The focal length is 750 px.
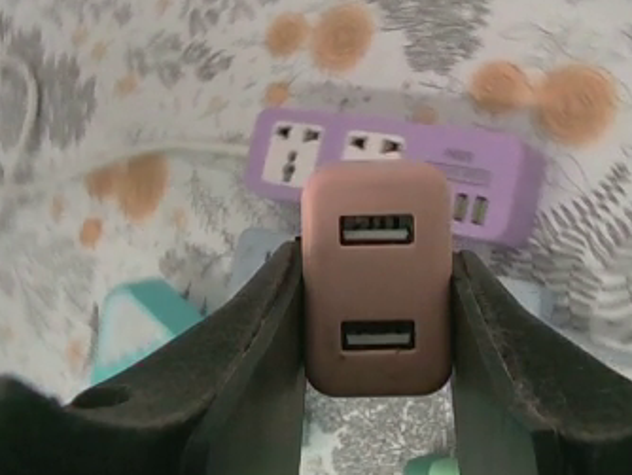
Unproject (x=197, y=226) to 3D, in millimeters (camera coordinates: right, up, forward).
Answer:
(-72, 8, 473)

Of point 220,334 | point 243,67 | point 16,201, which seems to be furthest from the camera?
point 16,201

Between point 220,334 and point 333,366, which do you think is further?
point 333,366

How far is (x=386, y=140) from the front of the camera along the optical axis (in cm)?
36.3

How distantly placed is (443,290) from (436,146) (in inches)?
8.92

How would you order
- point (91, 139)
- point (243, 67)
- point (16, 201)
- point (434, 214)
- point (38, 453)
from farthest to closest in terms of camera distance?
1. point (16, 201)
2. point (91, 139)
3. point (243, 67)
4. point (434, 214)
5. point (38, 453)

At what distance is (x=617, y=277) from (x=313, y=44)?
222 mm

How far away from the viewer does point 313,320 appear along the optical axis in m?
0.13

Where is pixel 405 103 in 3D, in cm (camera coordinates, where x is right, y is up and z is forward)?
(4.9, 7.2, 39.4)

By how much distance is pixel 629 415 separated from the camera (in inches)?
1.58

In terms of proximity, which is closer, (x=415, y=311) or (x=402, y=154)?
(x=415, y=311)

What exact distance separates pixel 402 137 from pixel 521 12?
90 mm

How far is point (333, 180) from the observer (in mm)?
129

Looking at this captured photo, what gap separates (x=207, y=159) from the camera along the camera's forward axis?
1.563 ft

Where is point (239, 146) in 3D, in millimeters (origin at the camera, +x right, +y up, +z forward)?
(-46, 56, 461)

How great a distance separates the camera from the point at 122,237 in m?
0.51

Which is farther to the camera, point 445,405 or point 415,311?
point 445,405

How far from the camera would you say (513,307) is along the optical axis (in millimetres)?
108

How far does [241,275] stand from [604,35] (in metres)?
0.22

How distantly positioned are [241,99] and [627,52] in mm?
235

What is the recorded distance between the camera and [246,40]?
47.0 cm

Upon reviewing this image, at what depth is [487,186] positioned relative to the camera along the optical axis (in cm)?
32.8

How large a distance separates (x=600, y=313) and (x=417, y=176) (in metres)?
0.23
